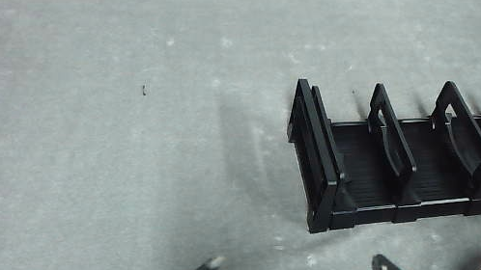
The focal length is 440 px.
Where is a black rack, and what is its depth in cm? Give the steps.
Position in the image: (451, 162)
Edges: (443, 89), (443, 215)
Span in pixels = 215 − 89 = 126 px
Physical span ≈ 12.8 cm
Depth = focal length × physical span / span in pixels = 440 × 12.8 / 126 = 44.7 cm
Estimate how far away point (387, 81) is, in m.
0.542
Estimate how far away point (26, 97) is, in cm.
44.4
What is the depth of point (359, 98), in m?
0.517
